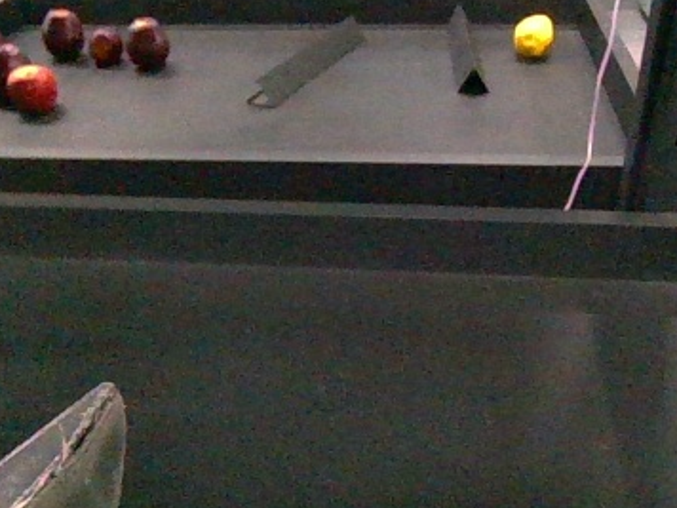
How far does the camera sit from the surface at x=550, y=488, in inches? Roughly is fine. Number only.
22
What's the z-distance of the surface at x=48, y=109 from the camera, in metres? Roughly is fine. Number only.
1.20
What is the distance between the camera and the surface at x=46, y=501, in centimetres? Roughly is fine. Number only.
8
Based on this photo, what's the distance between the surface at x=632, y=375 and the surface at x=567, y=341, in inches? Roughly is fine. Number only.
3
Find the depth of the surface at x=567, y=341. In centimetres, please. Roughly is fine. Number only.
71
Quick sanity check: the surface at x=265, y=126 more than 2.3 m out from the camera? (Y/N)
N.
